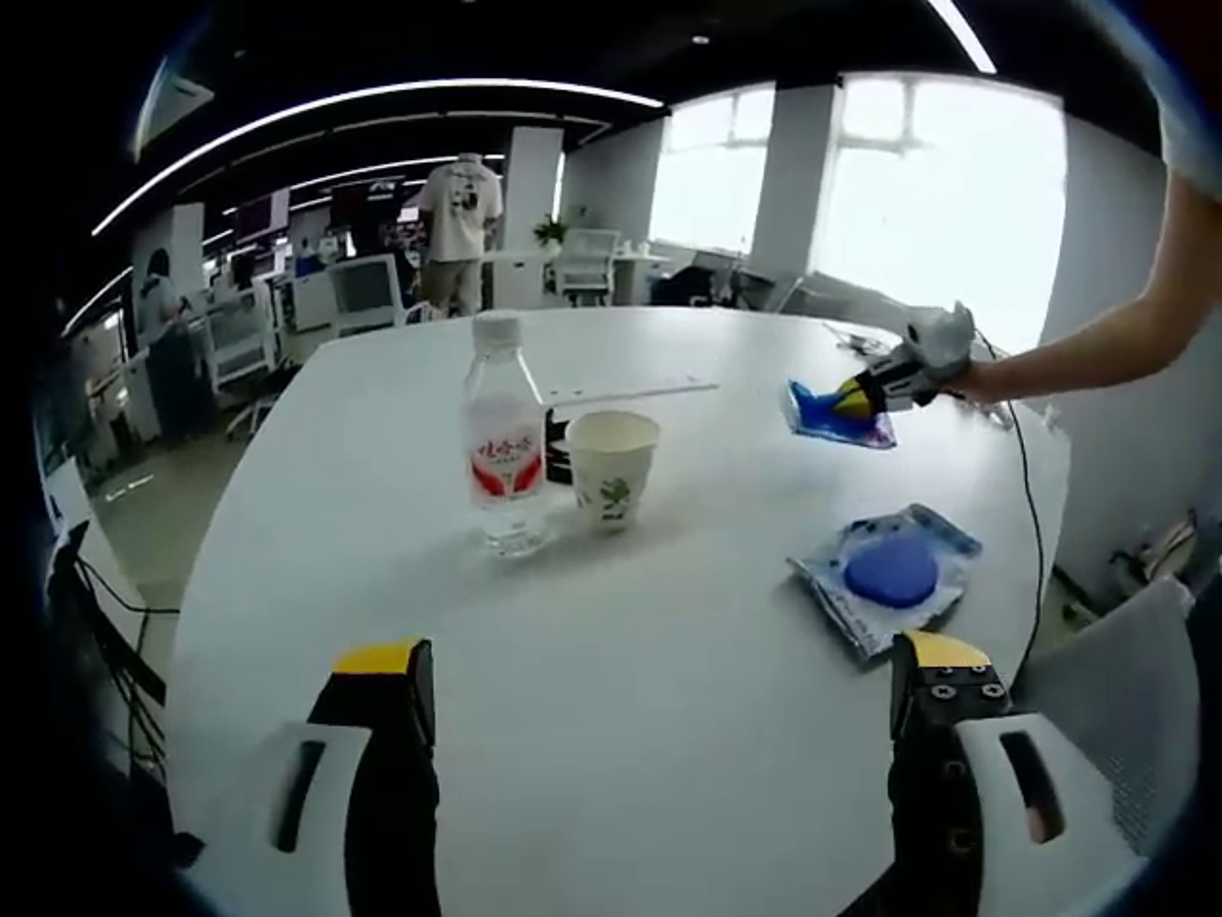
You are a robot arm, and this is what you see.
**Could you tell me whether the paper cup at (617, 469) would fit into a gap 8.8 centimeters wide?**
yes

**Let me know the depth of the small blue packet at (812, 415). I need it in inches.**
roughly 15.9 inches

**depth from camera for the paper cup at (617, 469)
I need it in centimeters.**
roughly 29.0 centimeters

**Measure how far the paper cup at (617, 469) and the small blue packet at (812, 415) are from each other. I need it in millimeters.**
roughly 234 millimeters

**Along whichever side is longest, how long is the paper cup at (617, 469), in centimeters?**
roughly 9.6 centimeters

